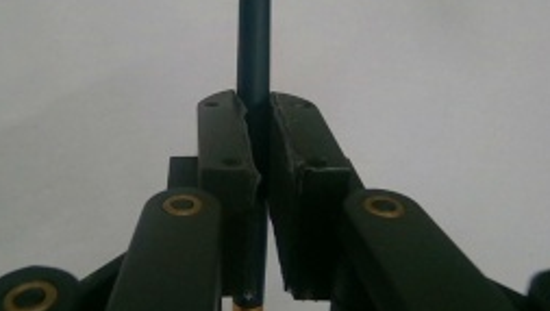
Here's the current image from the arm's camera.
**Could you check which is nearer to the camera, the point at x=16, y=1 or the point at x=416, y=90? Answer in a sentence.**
The point at x=16, y=1 is closest.

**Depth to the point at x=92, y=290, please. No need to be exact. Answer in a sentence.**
It's roughly 64 mm from the lens.

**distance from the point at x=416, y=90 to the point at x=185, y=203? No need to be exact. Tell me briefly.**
Estimated: 165 mm.

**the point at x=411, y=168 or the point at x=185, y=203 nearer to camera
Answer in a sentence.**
The point at x=185, y=203 is in front.

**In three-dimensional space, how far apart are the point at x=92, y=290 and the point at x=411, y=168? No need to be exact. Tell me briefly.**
Best guess: 163 mm.

